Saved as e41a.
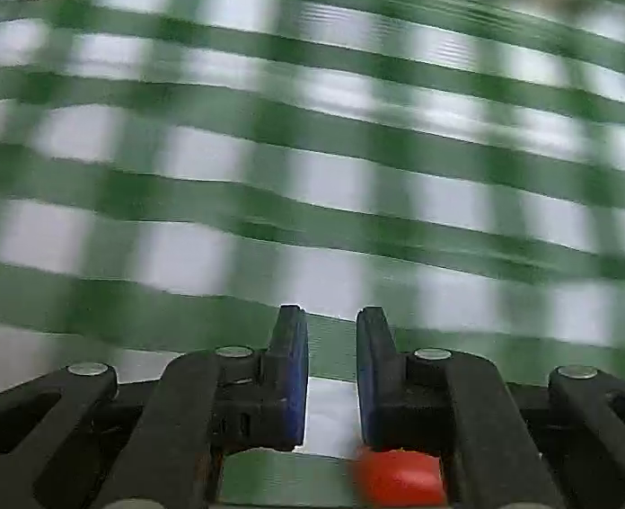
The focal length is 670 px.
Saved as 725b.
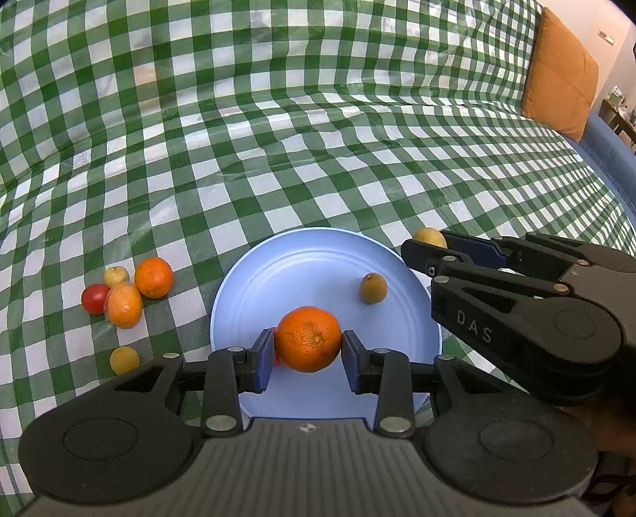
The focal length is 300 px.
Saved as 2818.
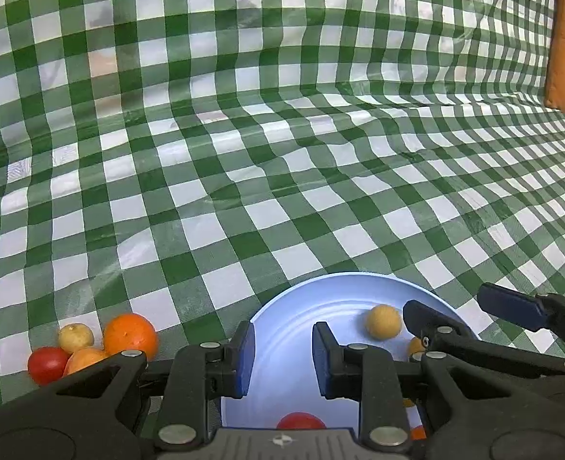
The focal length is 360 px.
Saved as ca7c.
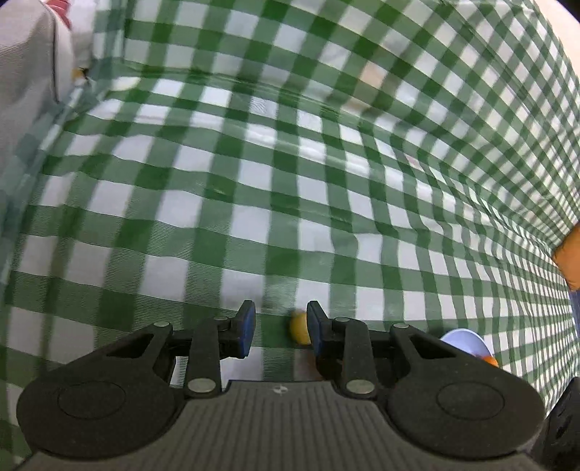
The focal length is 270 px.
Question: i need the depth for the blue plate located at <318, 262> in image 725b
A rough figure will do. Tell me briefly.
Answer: Close to 29 cm.

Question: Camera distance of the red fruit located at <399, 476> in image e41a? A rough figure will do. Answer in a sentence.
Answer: I'd estimate 23 cm.

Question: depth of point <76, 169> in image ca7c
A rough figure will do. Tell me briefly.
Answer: Somewhere near 18 cm.

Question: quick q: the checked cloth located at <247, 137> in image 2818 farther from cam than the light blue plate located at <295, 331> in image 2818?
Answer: Yes

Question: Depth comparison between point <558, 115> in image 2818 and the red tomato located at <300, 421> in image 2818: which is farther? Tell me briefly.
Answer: Farther: point <558, 115> in image 2818

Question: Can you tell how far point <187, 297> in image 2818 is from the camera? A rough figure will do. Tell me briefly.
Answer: Somewhere near 26 cm.

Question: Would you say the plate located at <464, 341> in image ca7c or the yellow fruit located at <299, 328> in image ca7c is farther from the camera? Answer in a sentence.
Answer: The plate sits farther back.

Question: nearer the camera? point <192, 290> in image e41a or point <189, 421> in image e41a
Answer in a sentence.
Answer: Point <189, 421> in image e41a is closer.

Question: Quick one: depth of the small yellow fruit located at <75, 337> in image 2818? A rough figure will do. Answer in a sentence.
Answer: Its depth is about 21 cm.

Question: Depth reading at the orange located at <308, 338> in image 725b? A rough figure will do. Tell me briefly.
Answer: 14 cm from the camera.

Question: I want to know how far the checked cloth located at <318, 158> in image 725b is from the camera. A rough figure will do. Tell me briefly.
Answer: Maybe 37 cm.

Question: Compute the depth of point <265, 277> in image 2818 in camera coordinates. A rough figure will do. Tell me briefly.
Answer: About 28 cm.

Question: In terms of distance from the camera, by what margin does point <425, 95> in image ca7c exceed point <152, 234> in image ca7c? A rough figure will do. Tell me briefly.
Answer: 13 cm.

